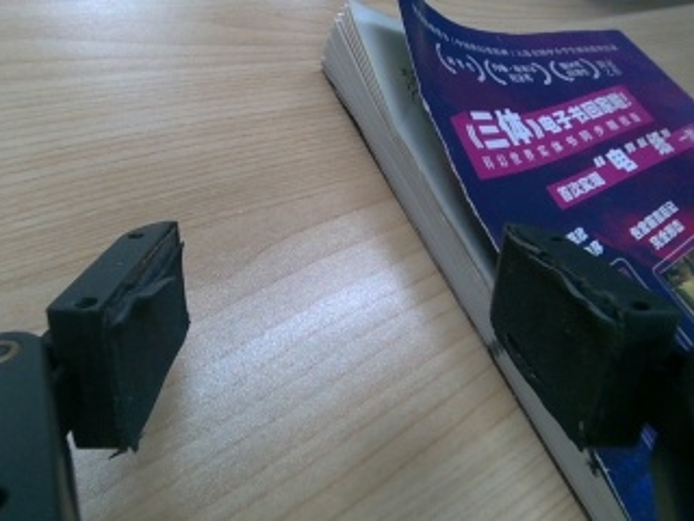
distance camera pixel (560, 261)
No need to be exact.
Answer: 9 centimeters
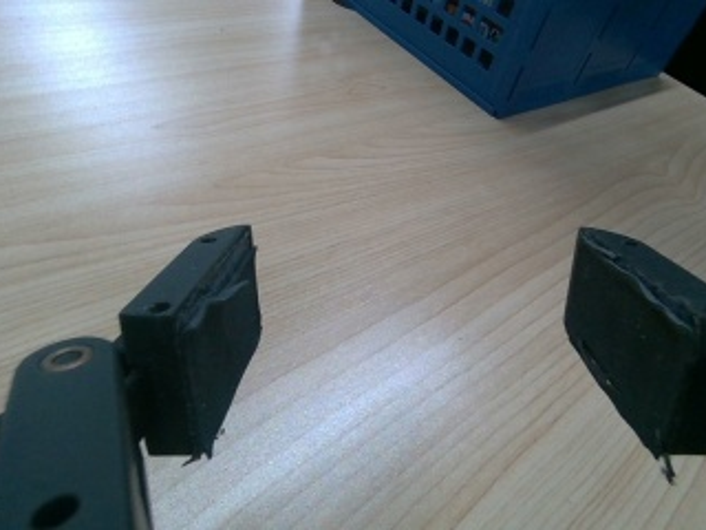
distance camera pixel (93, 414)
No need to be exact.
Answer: 6 centimeters
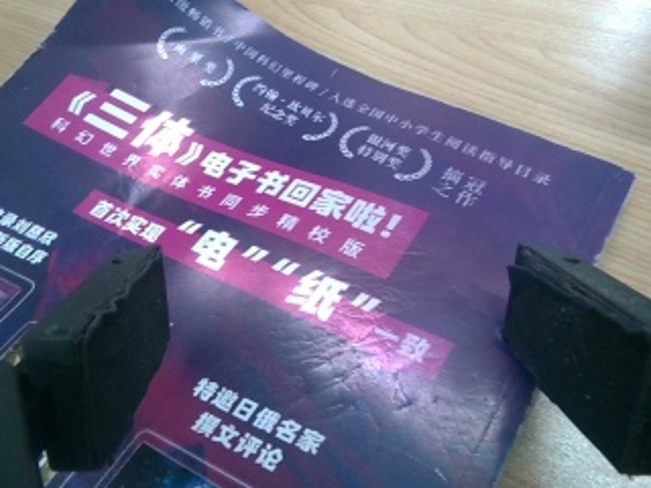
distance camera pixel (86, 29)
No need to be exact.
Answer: 15 centimeters
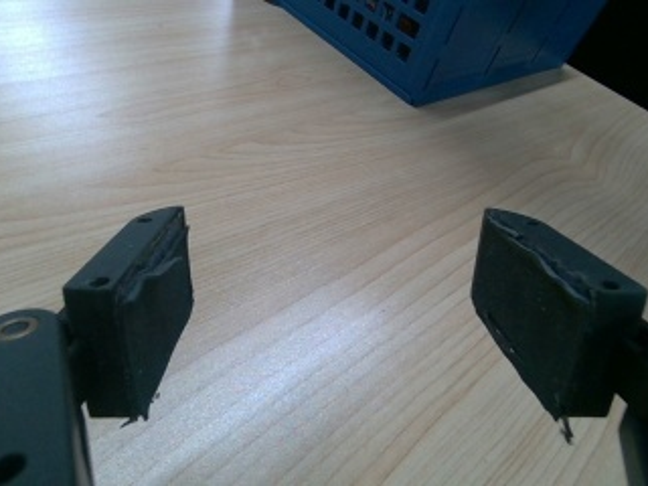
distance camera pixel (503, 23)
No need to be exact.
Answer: 34 centimeters
